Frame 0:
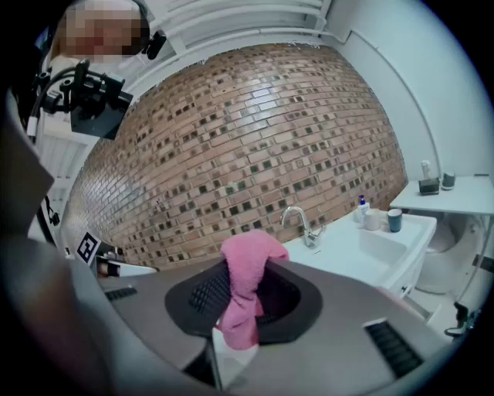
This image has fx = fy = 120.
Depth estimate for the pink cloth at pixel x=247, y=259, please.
8cm
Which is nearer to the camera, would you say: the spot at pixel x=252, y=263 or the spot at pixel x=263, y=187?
the spot at pixel x=252, y=263
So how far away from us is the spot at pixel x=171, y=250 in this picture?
69cm
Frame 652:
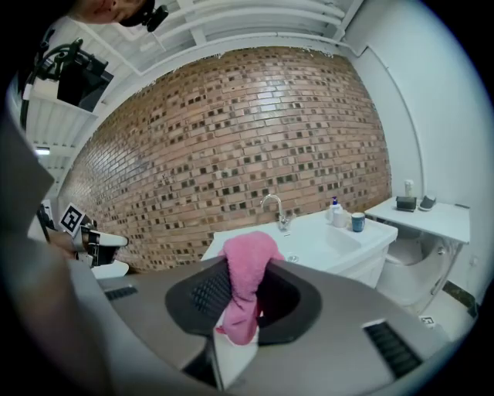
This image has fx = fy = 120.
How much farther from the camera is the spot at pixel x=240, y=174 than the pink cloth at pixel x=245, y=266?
72cm
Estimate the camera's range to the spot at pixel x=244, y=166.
80cm
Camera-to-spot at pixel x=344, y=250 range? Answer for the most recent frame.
47cm
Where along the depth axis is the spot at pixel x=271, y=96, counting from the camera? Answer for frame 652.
73cm
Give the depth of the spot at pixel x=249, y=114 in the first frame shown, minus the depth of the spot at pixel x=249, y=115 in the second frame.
-11cm
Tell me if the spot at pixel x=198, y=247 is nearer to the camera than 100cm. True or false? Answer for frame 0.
true
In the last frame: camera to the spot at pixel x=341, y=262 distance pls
34cm
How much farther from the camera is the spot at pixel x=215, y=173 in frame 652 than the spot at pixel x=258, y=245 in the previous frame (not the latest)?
71cm
